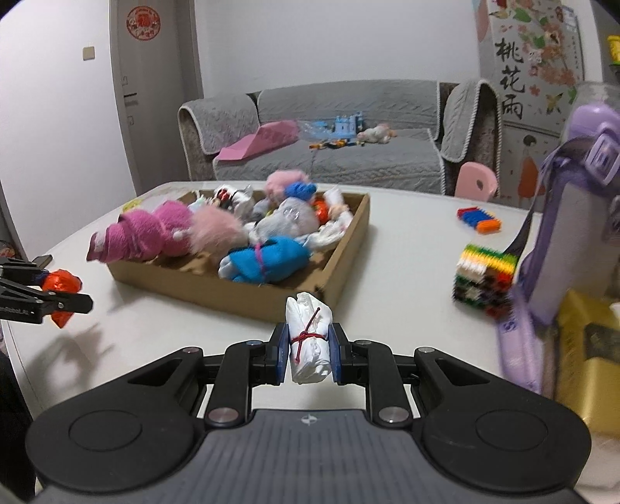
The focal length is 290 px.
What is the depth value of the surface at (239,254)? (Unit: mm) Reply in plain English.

Around 280 mm.

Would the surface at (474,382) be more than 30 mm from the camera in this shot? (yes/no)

yes

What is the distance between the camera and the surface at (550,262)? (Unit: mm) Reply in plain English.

The depth is 176 mm.

